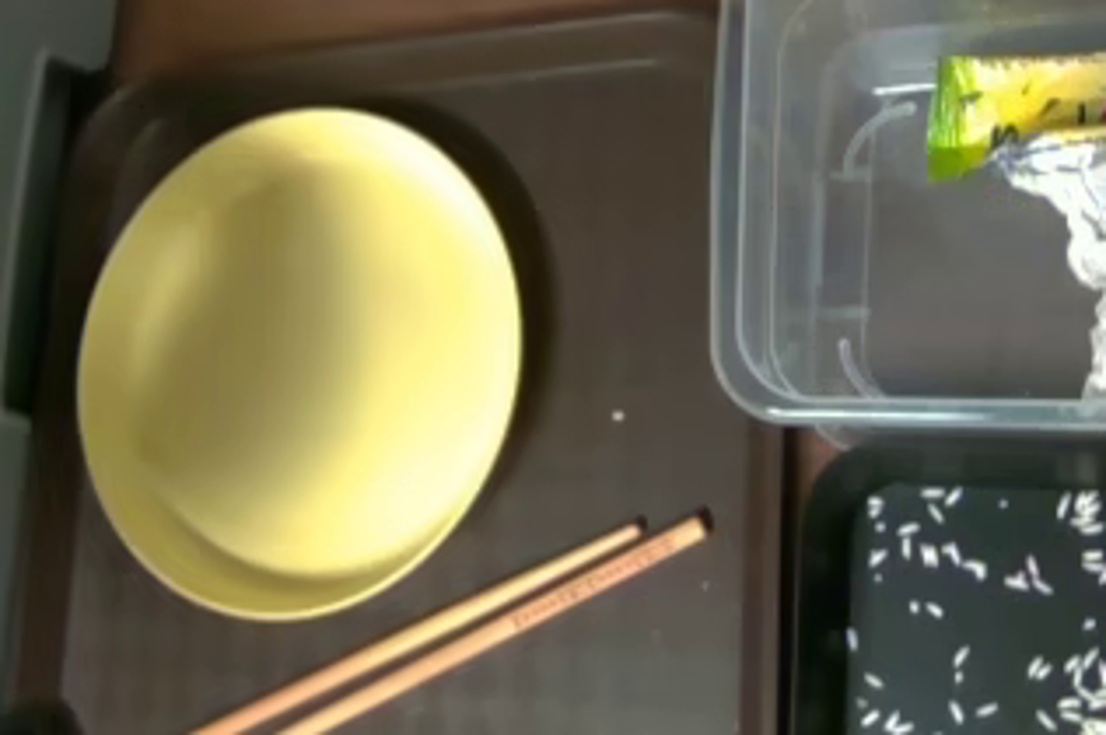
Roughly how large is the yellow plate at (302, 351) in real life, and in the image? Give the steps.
Physical size ≈ 18.5 cm
Edge pixels: (299, 113), (299, 617)
Size in the image = 617 - 113 = 504 px
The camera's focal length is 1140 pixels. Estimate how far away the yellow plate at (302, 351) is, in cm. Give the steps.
Depth = focal length * physical size / size in the image = 1140 * 18.5 / 504 = 41.8 cm
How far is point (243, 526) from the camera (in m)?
0.423
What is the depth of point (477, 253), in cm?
40.1
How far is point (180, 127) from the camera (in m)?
0.455
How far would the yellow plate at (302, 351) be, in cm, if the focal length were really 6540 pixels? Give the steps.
Depth = focal length * physical size / size in the image = 6540 * 18.5 / 504 = 240.1 cm
